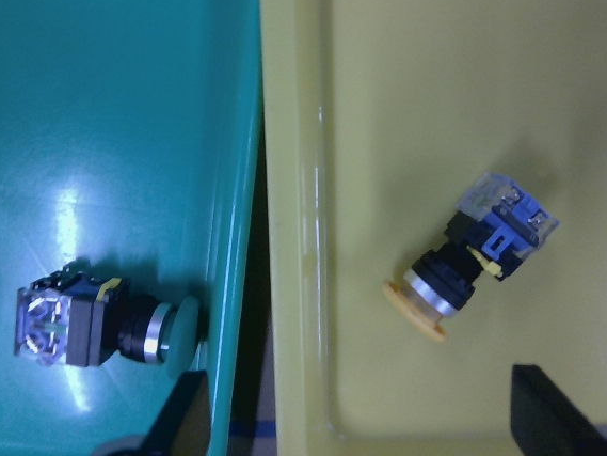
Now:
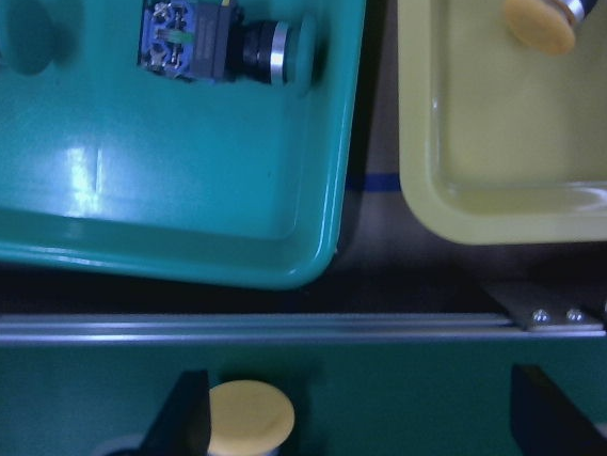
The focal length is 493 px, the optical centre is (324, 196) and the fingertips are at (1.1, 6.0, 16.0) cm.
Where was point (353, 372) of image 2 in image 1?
out of view
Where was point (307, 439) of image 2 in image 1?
out of view
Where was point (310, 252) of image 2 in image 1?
out of view
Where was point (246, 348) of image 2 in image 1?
out of view
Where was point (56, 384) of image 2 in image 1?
out of view
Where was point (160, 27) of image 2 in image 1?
[36, 319]
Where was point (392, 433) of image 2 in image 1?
out of view
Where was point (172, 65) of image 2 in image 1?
[48, 353]
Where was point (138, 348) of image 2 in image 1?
out of view
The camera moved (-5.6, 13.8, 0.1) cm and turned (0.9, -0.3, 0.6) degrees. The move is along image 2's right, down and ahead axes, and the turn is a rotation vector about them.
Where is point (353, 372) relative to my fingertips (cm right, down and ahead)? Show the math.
Same point in image 1: out of view, so can't triangulate
Depth ≈ 20.0 cm
Right of the camera = (x - centre x) * depth / focal length = (353 - 324) * 20.0 / 493 = 1.2 cm
Down from the camera = (y - centre y) * depth / focal length = (372 - 196) * 20.0 / 493 = 7.1 cm
From the fingertips = (right, down, depth) - fingertips = (1.2, 7.1, 20.0) - (1.1, 6.0, 16.0) = (0.1, 1.1, 4.0) cm
Would closing now pinch that exact spot? no
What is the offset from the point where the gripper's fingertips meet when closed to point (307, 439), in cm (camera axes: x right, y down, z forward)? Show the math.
Same point in image 1: out of view, so can't triangulate
Depth ≈ 20.3 cm
Right of the camera = (x - centre x) * depth / focal length = (307 - 324) * 20.3 / 493 = -0.7 cm
Down from the camera = (y - centre y) * depth / focal length = (439 - 196) * 20.3 / 493 = 10.0 cm
From the fingertips = (right, down, depth) - fingertips = (-0.7, 10.0, 20.3) - (1.1, 6.0, 16.0) = (-1.8, 4.0, 4.3) cm
Would closing now pinch that exact spot? no
